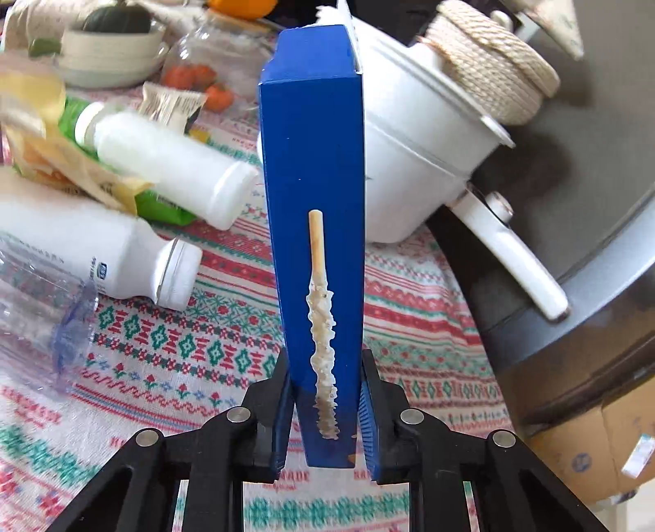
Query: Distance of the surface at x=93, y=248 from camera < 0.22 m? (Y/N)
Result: Y
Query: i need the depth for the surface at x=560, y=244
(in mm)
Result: It's 319 mm away.
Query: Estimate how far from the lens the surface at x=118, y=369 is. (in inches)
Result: Looks like 4.5 in.
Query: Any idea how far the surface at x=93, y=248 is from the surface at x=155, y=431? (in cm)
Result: They're about 9.6 cm apart.
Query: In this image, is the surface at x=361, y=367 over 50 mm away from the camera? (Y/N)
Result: Y
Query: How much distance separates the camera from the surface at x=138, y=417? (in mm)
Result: About 109 mm.
